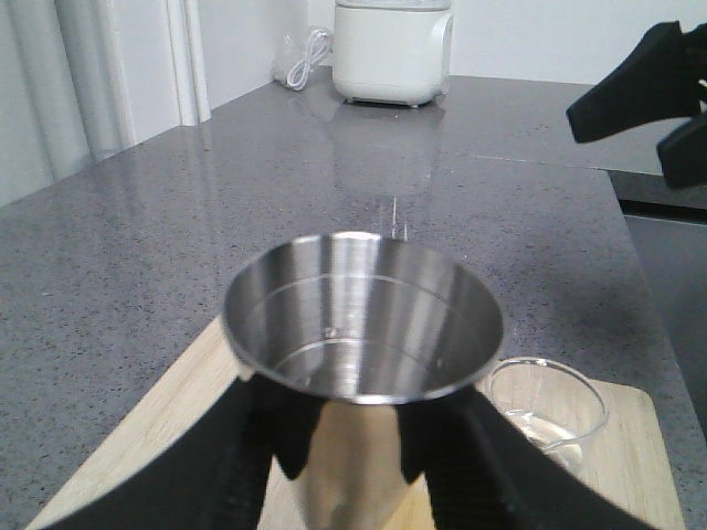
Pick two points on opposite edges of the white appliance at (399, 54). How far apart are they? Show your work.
Real span ≈ 21.3 cm
Opposite edges: (333, 54), (450, 54)
Apparent span = 450 - 333 = 117 px
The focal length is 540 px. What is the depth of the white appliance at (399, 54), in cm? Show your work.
Distance from the camera = focal length * real span / apparent span = 540 * 21.3 / 117 = 98.3 cm
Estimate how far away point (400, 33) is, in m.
0.94
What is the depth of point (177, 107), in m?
0.84
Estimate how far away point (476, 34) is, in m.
1.26
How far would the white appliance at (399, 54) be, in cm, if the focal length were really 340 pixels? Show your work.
Distance from the camera = focal length * real span / apparent span = 340 * 21.3 / 117 = 61.9 cm
